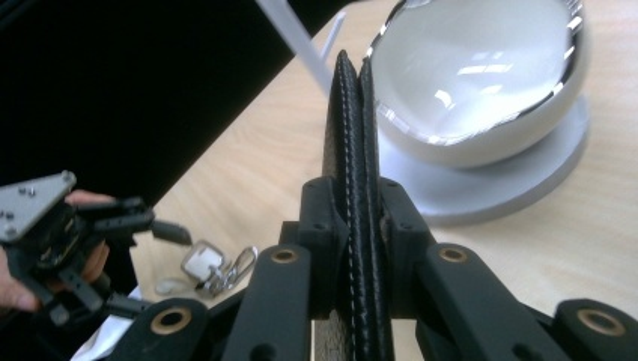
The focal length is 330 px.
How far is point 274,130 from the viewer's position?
486 millimetres

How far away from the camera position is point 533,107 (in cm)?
17.5

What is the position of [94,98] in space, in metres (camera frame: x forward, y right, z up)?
(0.668, -0.462, 0.168)

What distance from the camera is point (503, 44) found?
20.5 cm

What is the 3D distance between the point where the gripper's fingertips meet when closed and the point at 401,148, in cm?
13.5

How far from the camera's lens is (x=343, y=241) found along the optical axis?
81mm

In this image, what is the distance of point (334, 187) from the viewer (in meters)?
0.096

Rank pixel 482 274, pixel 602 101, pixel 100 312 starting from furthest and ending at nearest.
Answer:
pixel 100 312, pixel 602 101, pixel 482 274

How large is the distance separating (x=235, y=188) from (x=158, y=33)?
49.0 centimetres

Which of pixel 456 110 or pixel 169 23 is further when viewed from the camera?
pixel 169 23

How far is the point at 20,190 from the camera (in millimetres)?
258

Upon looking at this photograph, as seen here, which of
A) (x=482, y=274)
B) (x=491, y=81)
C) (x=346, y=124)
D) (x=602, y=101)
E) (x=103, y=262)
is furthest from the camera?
(x=103, y=262)

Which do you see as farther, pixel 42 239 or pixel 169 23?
pixel 169 23

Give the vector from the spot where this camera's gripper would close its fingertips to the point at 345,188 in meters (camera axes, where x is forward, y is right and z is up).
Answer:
(-0.020, -0.001, 0.004)

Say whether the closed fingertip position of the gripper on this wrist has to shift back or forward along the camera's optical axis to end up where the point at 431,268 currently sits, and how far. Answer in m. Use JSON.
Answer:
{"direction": "back", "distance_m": 0.046}

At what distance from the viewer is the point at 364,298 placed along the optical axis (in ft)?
0.236

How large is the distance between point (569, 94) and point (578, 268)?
0.097 metres

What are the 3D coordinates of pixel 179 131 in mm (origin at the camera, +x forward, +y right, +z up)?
(797, -339, 119)

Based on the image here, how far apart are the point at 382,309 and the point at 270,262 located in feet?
0.088

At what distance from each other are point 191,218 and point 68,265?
18.5 centimetres

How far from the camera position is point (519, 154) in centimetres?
22.6

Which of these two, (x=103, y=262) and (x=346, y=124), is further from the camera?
(x=103, y=262)

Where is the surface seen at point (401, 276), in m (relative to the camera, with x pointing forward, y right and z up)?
(0.076, 0.019, -0.022)

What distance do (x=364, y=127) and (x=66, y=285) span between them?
0.953ft

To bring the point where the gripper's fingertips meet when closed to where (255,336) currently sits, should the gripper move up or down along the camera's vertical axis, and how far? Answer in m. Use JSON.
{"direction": "down", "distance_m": 0.017}

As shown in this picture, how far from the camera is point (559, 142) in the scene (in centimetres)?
21.8

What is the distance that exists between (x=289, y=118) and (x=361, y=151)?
40.0 cm
